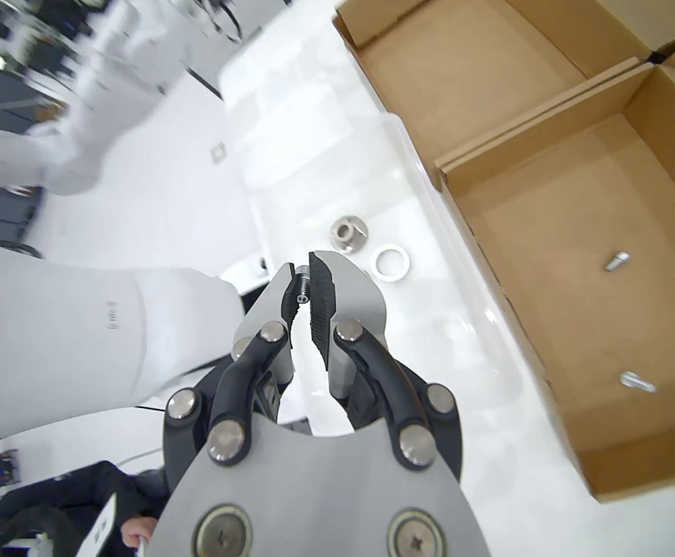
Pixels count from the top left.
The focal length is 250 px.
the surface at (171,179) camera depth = 186.6 centimetres
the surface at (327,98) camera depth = 41.9 centimetres
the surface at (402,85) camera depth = 35.4 centimetres
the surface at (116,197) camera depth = 230.9 centimetres
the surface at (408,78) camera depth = 35.1 centimetres
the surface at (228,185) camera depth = 147.1 centimetres
